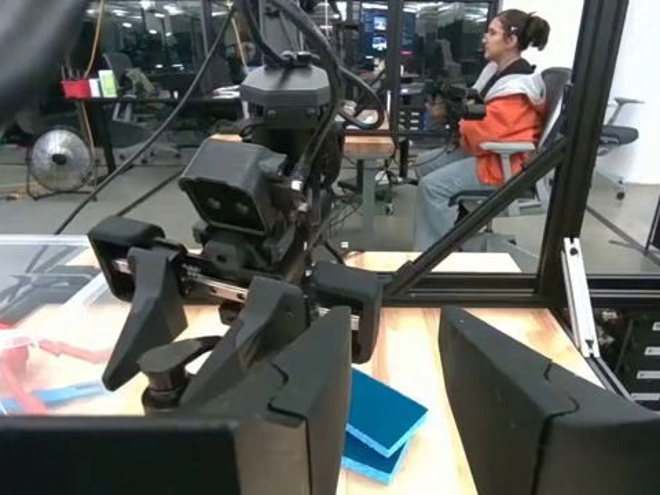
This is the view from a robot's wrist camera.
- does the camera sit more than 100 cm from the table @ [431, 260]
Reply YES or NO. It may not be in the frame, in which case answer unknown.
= NO.
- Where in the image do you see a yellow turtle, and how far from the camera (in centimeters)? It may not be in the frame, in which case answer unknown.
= unknown
